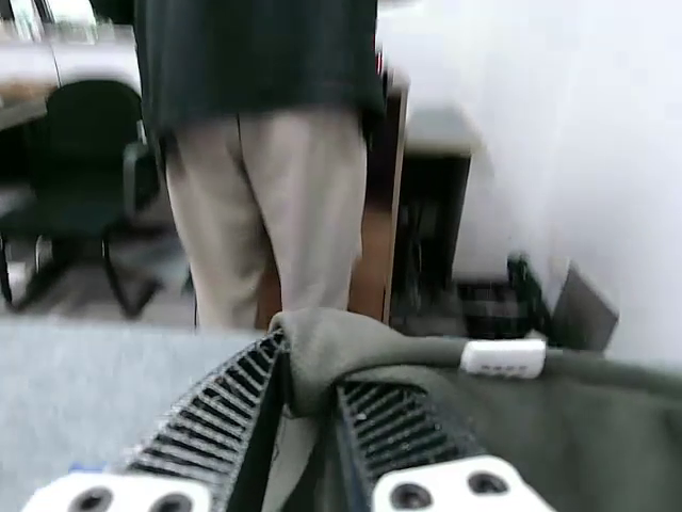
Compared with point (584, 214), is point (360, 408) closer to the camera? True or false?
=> true
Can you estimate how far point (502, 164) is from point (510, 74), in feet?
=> approx. 0.8 feet
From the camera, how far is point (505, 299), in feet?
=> approx. 5.0 feet
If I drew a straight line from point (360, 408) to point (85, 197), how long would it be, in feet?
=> approx. 5.6 feet
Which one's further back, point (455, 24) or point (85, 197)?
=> point (85, 197)
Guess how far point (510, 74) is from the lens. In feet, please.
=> approx. 4.2 feet
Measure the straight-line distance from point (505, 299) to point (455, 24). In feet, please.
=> approx. 2.7 feet
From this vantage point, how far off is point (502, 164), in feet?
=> approx. 4.6 feet
